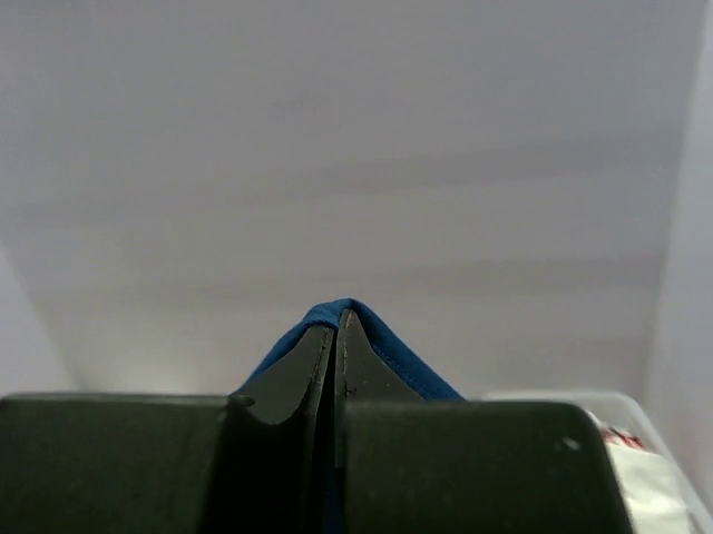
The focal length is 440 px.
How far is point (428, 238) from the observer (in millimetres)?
714

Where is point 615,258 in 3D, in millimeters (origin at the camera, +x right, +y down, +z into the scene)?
(405, -24, 677)

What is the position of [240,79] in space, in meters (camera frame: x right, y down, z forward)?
(-0.174, -0.289, 0.645)

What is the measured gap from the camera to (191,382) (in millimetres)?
956

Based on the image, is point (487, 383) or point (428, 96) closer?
point (428, 96)

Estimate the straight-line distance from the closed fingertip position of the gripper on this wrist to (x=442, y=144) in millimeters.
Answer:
551

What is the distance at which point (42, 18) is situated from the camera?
25.62 inches

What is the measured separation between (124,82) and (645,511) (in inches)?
38.00

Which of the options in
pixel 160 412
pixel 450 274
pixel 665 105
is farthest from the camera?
pixel 450 274

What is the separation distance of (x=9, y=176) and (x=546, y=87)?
36.26 inches

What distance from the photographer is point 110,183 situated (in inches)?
29.94

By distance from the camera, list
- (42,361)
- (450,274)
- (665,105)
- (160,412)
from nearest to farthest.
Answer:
(160,412), (665,105), (450,274), (42,361)

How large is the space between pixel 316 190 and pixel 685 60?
52.5cm

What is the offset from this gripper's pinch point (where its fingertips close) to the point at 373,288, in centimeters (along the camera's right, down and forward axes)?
(3.6, 1.0, 62.3)

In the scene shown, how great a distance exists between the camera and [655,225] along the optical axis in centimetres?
64.3

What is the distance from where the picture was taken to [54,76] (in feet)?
2.263

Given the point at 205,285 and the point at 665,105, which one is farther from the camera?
the point at 205,285

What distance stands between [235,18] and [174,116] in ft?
0.591

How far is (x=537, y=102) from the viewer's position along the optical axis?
0.598 meters

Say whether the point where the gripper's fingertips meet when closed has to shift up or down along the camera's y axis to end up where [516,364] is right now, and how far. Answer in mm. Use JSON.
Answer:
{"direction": "down", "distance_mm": 149}

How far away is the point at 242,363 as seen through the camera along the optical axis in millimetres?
905

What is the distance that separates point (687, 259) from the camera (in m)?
0.604

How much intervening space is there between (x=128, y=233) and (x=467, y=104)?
63.2 cm

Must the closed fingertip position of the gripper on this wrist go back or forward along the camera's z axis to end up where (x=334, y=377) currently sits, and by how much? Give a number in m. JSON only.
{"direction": "back", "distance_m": 0.057}

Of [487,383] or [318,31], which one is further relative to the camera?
[487,383]

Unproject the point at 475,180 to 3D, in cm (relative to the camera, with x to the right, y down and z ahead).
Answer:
(17.9, -14.1, 66.0)

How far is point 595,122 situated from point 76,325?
104.9 cm
